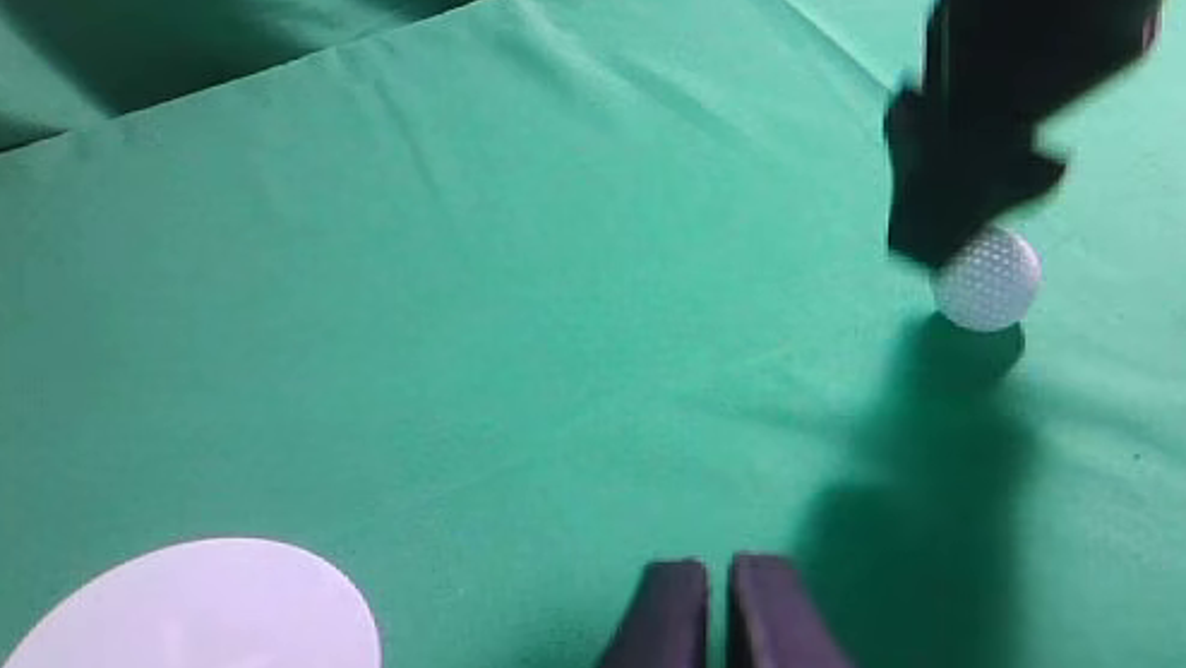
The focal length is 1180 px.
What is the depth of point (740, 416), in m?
0.44
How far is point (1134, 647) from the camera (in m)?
0.35
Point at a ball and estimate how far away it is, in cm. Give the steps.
Location: (985, 287)
Edge pixels: (951, 320), (1032, 248)
Size in pixels = √((1032 - 951)² + (320 - 248)²) = 108 px
Physical size ≈ 4.0 cm
Depth = focal length · physical size / size in pixels = 1180 · 4.0 / 108 = 43.7 cm
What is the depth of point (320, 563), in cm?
41.0
